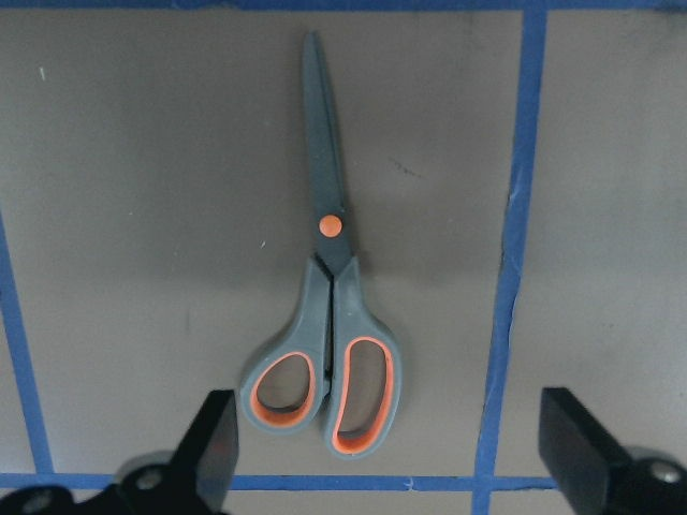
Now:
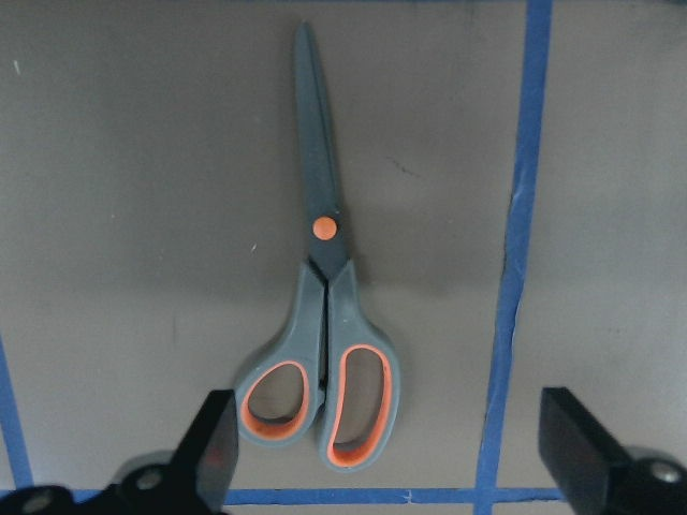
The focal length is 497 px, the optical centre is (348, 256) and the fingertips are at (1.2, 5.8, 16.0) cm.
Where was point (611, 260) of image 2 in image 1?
[604, 257]
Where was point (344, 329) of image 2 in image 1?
[348, 322]
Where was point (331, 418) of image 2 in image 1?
[335, 408]
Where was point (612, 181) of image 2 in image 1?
[605, 182]
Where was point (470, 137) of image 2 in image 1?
[469, 140]
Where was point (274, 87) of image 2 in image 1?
[283, 93]
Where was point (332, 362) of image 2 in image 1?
[336, 353]
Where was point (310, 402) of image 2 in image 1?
[316, 392]
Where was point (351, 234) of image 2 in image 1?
[355, 232]
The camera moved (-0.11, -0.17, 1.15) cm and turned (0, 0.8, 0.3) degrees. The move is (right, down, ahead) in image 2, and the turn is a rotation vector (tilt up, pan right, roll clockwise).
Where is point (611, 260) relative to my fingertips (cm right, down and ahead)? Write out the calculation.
Match in image 1: (604, 257)
Lens distortion: small
Corrected for the turn = (604, 257) rotated by (0, -0.8, -0.3) degrees = (595, 256)
Parallax in x = 595 - 611 = -16 px
Pixels from centre = 595 - 348 = 247 px
Depth = (focal length * move right - pixels from centre * move ahead) / parallax = (497 * (-0.11) - 247 * 1.15) / (-16) = (-54.67 - 284.05) / (-16) = -338.72 / (-16) = 21.2 cm
Right of the camera = (x - centre x) * depth / focal length = (611 - 348) * 21.2 / 497 = 11.2 cm
Down from the camera = (y - centre y) * depth / focal length = (260 - 256) * 21.2 / 497 = 0.2 cm
From the fingertips = (right, down, depth) - fingertips = (11.2, 0.2, 21.2) - (1.2, 5.8, 16.0) = (10.0, -5.6, 5.2) cm
If I closed now, would that point be between the fingertips? no
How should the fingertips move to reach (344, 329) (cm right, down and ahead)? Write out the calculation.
Match in image 1: (348, 322)
Lens distortion: small
Corrected for the turn = (348, 322) rotated by (0, -0.8, -0.3) degrees = (341, 322)
Parallax in y = 322 - 329 = -7 px, too small to triangulate
Depth by eye ≈ 21.8 cm
Right of the camera = (x - centre x) * depth / focal length = (344 - 348) * 21.8 / 497 = -0.2 cm
Down from the camera = (y - centre y) * depth / focal length = (329 - 256) * 21.8 / 497 = 3.2 cm
From the fingertips = (right, down, depth) - fingertips = (-0.2, 3.2, 21.8) - (1.2, 5.8, 16.0) = (-1.4, -2.6, 5.8) cm
If I closed now, would that point be between the fingertips? no
